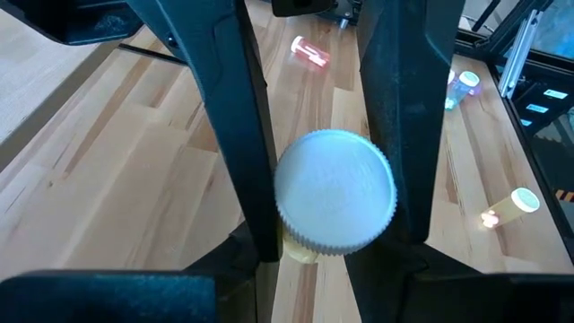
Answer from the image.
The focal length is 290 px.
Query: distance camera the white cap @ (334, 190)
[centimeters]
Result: 7cm
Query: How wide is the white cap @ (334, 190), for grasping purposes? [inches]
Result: 1in
